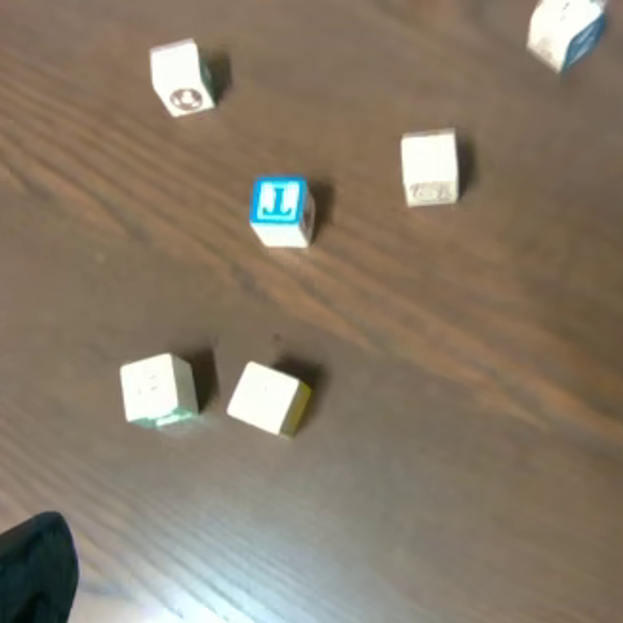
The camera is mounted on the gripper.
Query: I need to point straight at the white block near (427, 149). How much left/right, how much up/down?
Result: Move 31 mm right and 24 mm up.
Query: Give the sideways, vertical and forward/back distances from the fingertips to the blue block near (281, 191).
Result: Approximately 52 mm left, 1 mm up and 281 mm forward.
Query: What is the depth value of the white block near (427, 149)?
Result: 347 mm or so.
